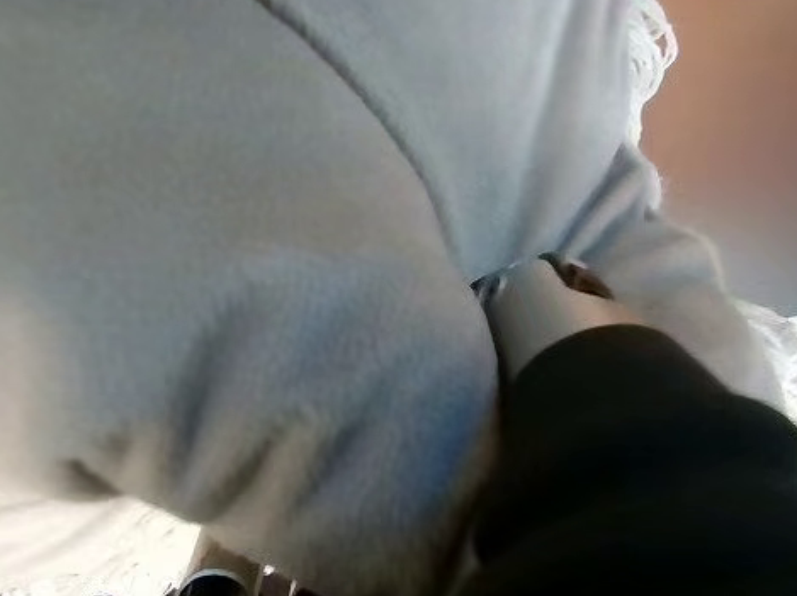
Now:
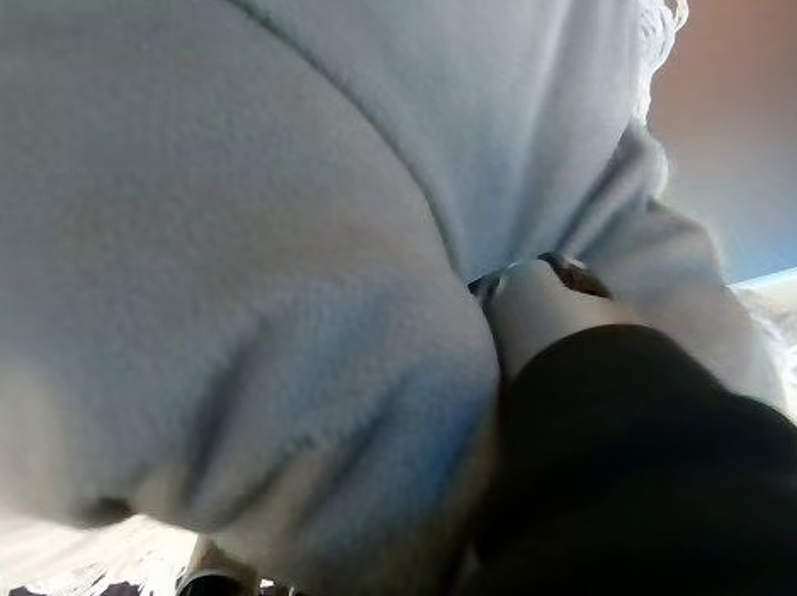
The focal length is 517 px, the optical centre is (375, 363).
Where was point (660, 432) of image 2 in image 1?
on the gripper
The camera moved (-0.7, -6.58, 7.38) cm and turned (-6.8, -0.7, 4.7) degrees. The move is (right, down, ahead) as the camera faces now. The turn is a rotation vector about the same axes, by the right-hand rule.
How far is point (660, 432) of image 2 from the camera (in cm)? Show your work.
Match in image 1: it moves with the camera, so can't triangulate
Depth by eye ≈ 4.8 cm
